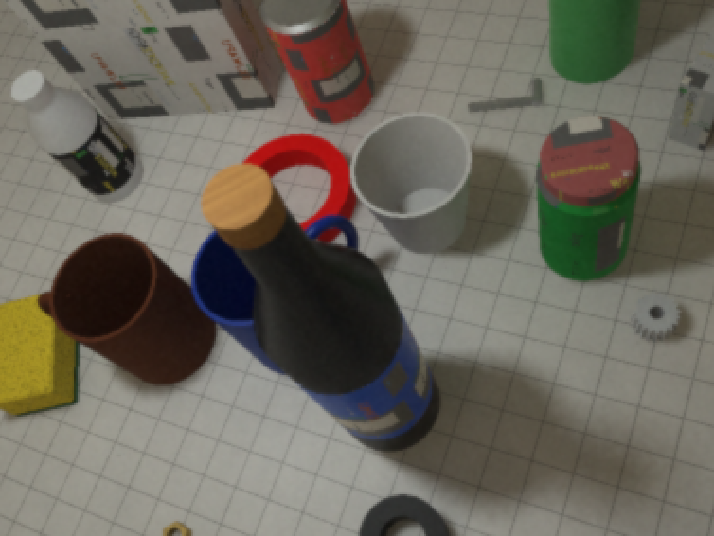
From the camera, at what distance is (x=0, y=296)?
0.70 meters

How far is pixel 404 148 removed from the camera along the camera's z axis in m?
0.59

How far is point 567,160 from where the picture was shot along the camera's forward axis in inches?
18.51

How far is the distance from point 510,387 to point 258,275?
0.28 m

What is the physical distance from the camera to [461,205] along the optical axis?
555mm

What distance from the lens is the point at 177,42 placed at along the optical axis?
0.64 metres

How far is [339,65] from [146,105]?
217mm

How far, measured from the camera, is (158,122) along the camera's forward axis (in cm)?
74.1

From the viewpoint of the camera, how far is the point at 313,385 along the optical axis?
399mm

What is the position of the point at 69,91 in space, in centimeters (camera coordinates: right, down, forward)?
(-24.1, -14.7, 63.3)

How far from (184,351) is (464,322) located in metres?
0.22

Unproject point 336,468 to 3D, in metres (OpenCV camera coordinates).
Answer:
(-0.015, 0.149, 0.547)

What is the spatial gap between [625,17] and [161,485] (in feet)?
1.65

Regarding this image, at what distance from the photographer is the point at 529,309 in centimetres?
56.5

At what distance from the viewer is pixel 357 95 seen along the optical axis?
2.161 feet

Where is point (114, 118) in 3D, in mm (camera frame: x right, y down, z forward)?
(-243, -149, 755)
